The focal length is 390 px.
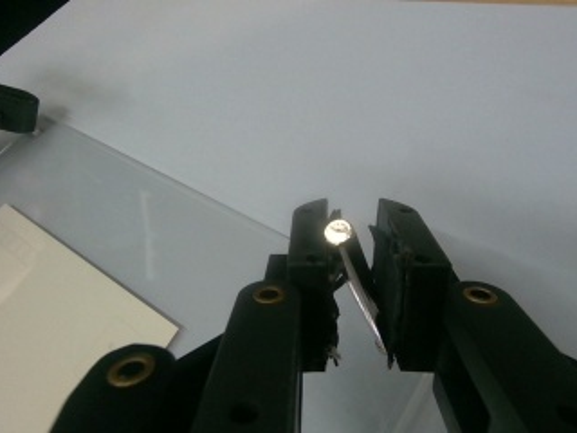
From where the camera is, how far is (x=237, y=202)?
0.187m

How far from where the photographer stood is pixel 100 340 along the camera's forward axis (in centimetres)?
17.0

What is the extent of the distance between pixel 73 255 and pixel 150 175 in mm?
57

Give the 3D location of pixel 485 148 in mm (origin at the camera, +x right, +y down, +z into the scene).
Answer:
(79, -27, 152)

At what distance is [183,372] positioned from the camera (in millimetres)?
64

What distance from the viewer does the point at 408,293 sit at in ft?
0.243

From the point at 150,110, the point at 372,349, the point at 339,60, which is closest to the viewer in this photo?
the point at 372,349

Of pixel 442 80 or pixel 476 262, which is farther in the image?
pixel 442 80

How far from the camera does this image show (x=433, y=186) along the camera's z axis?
0.151 meters

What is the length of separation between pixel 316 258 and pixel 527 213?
3.64 inches

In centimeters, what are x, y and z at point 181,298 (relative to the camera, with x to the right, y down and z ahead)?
(-4.5, 3.4, 16.7)

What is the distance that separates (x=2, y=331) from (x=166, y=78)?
18.5cm

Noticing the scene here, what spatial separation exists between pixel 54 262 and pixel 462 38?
0.240 meters

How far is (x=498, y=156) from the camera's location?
14.7 centimetres

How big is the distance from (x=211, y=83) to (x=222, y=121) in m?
0.044

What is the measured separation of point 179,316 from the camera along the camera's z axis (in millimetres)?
162

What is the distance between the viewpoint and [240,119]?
22.2 cm

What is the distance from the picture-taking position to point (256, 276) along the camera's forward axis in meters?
0.159

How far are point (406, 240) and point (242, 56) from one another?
22.0cm

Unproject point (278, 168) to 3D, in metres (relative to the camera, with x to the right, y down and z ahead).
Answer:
(-0.004, -0.023, 0.189)

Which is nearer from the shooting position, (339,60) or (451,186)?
(451,186)

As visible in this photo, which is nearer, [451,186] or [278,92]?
[451,186]

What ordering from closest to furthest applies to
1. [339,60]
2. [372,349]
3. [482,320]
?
[482,320]
[372,349]
[339,60]
